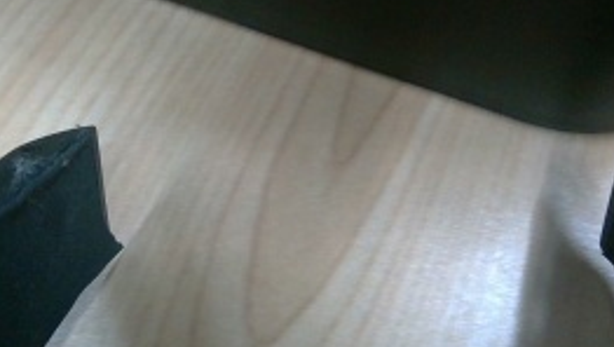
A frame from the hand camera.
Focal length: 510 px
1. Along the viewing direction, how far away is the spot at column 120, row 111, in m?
That's 0.11 metres.
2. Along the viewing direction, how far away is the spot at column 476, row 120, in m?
That's 0.11 metres.
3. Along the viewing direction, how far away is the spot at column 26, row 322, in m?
That's 0.07 metres.
